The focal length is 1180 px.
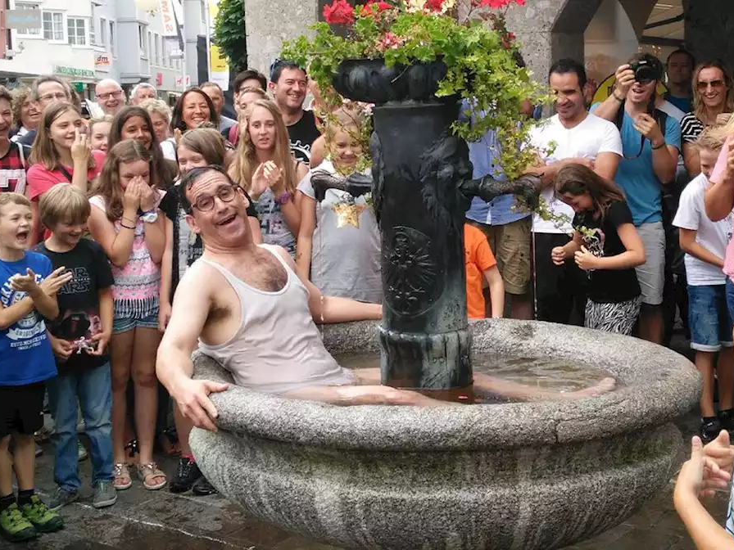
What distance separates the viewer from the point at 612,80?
32.7 feet

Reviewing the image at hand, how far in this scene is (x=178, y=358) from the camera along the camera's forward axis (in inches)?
143

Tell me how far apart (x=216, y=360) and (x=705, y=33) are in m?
8.75

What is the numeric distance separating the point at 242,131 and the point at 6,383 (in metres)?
1.77

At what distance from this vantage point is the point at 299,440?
307cm

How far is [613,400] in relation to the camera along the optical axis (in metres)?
3.08

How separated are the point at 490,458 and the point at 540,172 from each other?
348 cm

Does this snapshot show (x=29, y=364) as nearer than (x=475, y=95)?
No

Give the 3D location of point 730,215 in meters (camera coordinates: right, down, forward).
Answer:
(1.95, -0.32, 6.30)

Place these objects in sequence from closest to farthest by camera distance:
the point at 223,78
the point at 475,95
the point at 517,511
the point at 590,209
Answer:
the point at 517,511
the point at 475,95
the point at 590,209
the point at 223,78

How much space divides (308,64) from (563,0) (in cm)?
486

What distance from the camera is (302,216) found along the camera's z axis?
587 centimetres

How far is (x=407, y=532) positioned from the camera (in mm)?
3079

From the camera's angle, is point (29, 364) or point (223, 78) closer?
point (29, 364)

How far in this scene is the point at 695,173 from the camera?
698 cm

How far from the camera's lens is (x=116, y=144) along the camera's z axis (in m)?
6.12

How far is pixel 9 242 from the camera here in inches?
208

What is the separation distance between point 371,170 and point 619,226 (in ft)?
8.08

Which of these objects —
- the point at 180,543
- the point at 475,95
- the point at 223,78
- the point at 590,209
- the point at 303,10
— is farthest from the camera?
the point at 223,78

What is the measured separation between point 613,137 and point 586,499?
3.82m

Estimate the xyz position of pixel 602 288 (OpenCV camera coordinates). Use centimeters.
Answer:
(124, 7, 620)

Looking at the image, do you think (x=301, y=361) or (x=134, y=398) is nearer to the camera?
(x=301, y=361)

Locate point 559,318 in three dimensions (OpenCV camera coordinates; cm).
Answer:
(109, 25, 667)
